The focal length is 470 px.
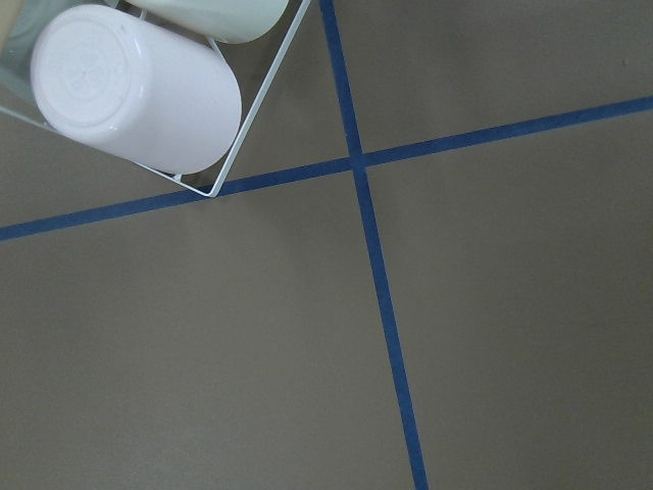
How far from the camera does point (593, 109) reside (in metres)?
0.35

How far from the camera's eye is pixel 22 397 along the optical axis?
36.7cm

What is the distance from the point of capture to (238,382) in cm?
36.2

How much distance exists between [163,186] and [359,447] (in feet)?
0.81

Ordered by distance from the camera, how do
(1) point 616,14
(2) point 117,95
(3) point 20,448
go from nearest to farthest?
(2) point 117,95, (1) point 616,14, (3) point 20,448

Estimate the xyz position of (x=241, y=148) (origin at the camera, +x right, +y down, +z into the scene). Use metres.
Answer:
(-0.064, -0.074, 0.355)

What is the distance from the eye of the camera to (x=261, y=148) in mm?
355

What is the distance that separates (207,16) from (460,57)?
19.7cm

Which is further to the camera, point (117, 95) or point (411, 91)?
point (411, 91)

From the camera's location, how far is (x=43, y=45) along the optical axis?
0.20 m

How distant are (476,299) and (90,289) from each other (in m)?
0.29

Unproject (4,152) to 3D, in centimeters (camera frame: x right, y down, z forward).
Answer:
(-24.6, -7.3, 36.0)

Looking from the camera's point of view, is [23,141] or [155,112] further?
[23,141]

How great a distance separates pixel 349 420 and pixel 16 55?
306mm

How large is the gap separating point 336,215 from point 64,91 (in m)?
0.20

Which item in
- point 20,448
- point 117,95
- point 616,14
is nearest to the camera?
point 117,95

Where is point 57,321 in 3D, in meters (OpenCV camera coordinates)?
(-0.207, 0.056, 0.364)

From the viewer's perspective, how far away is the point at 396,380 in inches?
14.12

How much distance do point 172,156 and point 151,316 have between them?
16.9cm

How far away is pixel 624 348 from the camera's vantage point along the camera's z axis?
35.3cm

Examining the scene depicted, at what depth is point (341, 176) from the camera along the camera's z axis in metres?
0.35

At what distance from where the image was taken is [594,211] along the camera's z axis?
1.148ft

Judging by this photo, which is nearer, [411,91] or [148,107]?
[148,107]
